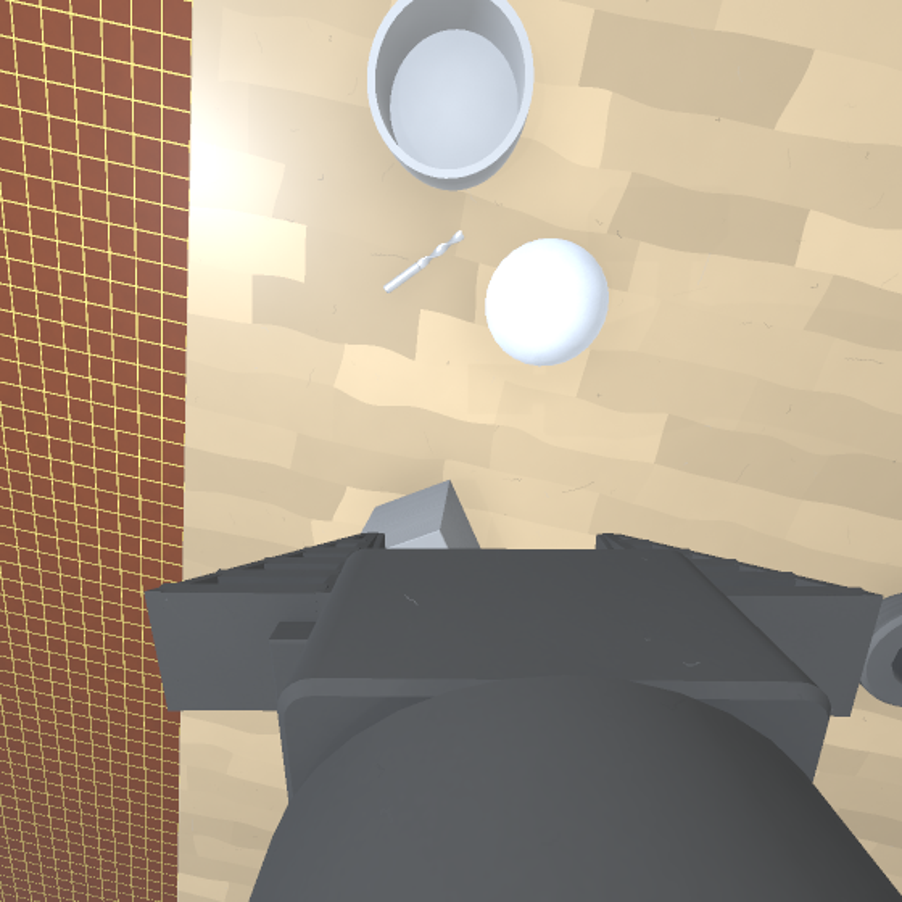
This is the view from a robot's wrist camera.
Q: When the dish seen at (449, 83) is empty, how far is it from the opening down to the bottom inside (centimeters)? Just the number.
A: 3.0
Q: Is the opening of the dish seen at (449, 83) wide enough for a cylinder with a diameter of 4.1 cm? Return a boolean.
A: true
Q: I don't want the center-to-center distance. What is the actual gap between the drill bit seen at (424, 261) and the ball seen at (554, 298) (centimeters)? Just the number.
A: 3.5
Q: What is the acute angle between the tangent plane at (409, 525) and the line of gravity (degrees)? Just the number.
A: 0
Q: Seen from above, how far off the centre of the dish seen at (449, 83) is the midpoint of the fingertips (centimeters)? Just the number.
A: 17.4
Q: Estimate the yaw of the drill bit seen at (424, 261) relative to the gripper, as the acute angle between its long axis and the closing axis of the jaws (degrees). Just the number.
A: 33
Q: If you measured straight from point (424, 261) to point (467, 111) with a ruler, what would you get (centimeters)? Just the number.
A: 8.1
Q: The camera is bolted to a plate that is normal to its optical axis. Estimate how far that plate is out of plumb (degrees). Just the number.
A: 72
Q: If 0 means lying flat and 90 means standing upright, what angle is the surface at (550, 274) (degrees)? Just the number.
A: 25
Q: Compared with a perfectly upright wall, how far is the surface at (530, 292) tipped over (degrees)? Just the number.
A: 67
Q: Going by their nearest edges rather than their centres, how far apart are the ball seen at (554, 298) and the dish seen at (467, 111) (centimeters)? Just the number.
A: 4.2
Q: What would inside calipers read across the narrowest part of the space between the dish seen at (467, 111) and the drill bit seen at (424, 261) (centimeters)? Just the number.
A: 2.1
